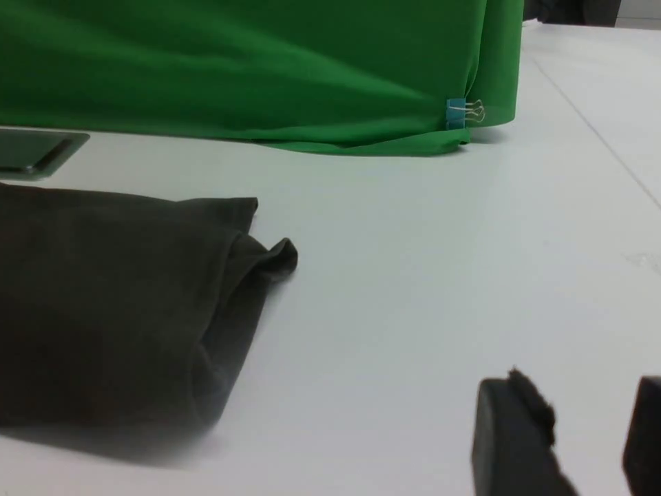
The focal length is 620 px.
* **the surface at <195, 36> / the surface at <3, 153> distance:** 9 inches
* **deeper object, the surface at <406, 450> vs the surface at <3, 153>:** the surface at <3, 153>
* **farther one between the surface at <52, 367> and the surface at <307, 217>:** the surface at <307, 217>
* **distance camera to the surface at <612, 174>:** 26 inches
